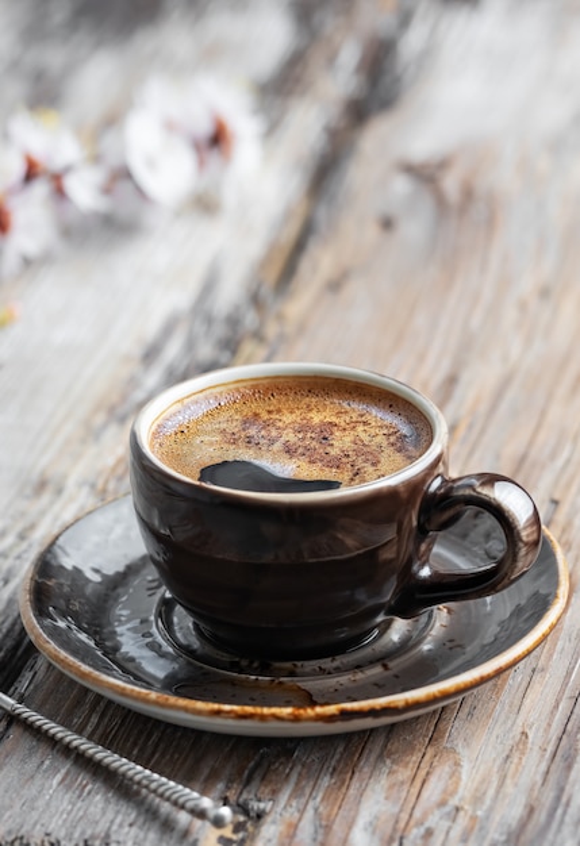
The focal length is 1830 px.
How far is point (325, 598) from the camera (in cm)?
45.8
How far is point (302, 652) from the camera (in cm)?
47.0
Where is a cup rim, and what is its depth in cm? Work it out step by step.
Location: (291, 369)
Endpoints: (134, 420), (445, 431)
Apparent size = √((445 − 134)² + (431 − 420)²) = 311 px
True size ≈ 8.6 cm
Depth = focal length × true size / apparent size = 1830 × 8.6 / 311 = 50.6 cm
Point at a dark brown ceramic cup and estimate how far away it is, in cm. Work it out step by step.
Location: (317, 538)
Endpoints: (142, 534), (540, 542)
Apparent size = √((540 − 142)² + (542 − 534)²) = 398 px
True size ≈ 10.0 cm
Depth = focal length × true size / apparent size = 1830 × 10.0 / 398 = 46.0 cm
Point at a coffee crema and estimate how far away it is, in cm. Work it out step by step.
Location: (290, 433)
Endpoints: (152, 435), (430, 430)
Apparent size = √((430 − 152)² + (435 − 430)²) = 278 px
True size ≈ 7.6 cm
Depth = focal length × true size / apparent size = 1830 × 7.6 / 278 = 50.0 cm
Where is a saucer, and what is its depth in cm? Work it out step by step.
Location: (272, 699)
Endpoints: (25, 626), (536, 646)
Apparent size = √((536 − 25)² + (646 − 626)²) = 511 px
True size ≈ 13.3 cm
Depth = focal length × true size / apparent size = 1830 × 13.3 / 511 = 47.6 cm
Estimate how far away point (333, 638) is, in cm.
46.8
